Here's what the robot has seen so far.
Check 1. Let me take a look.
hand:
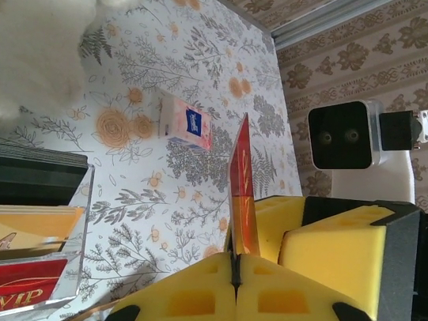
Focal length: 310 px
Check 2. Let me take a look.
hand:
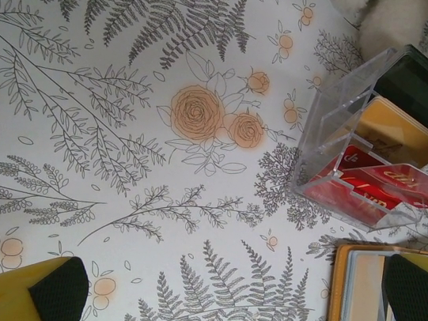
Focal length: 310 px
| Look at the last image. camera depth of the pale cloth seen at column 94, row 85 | 19.7 centimeters |
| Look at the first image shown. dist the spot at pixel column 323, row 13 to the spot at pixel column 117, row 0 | 61.3 centimeters |
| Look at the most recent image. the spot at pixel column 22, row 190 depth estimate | 18.3 centimeters |
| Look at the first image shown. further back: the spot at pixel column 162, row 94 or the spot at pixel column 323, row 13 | the spot at pixel column 323, row 13 |
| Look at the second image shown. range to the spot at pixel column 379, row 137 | 22.6 centimeters |
